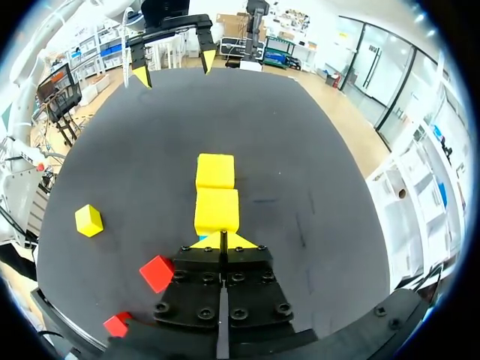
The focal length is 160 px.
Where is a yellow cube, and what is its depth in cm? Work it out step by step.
Location: (215, 168)
Opposite edges: (197, 171), (234, 171)
Span in pixels = 234 - 197 = 37 px
Actual span ≈ 2.9 cm
Depth = focal length × actual span / span in pixels = 160 × 2.9 / 37 = 12.5 cm
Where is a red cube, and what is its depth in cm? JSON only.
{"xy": [157, 271], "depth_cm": 12.3}
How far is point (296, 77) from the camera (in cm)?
272.5
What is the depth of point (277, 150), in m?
0.272
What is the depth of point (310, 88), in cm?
247.9
